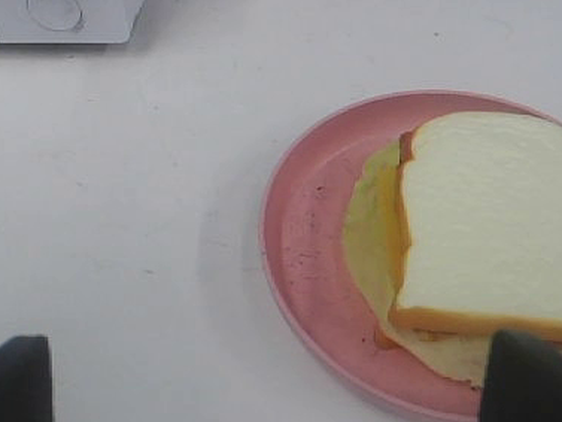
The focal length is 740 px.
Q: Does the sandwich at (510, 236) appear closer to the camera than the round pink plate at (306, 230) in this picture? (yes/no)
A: yes
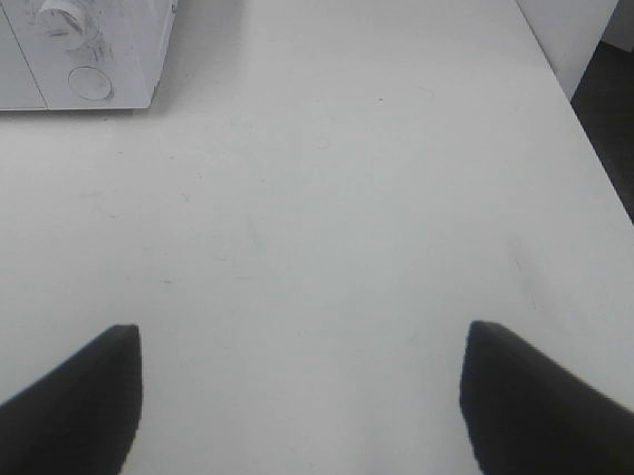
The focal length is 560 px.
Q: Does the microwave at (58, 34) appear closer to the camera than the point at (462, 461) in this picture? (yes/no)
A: no
